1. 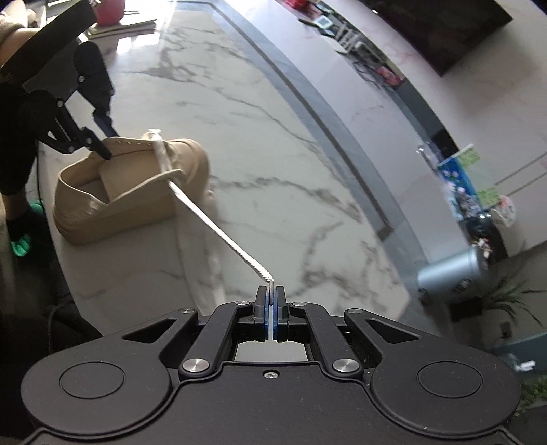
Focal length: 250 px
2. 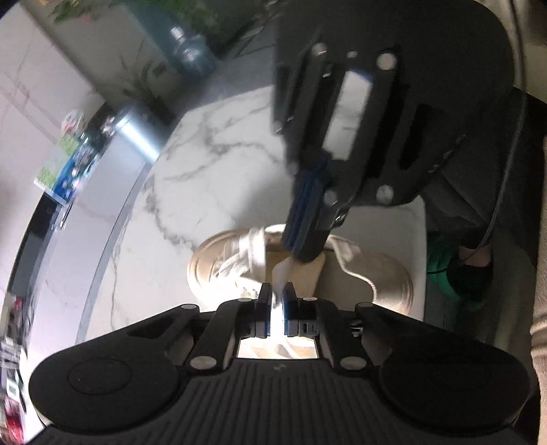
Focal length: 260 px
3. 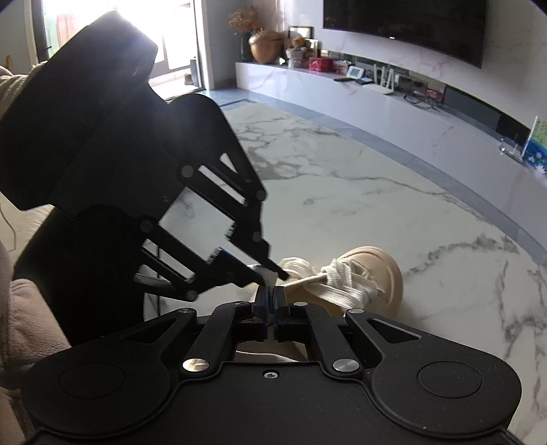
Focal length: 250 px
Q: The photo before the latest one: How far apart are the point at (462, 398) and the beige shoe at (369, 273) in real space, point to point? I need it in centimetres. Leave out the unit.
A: 14.3
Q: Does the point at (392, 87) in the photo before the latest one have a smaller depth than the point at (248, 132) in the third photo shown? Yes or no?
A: Yes.
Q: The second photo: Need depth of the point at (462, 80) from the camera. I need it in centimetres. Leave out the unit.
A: 5.1
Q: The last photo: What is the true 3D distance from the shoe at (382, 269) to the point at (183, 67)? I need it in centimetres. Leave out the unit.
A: 355.1
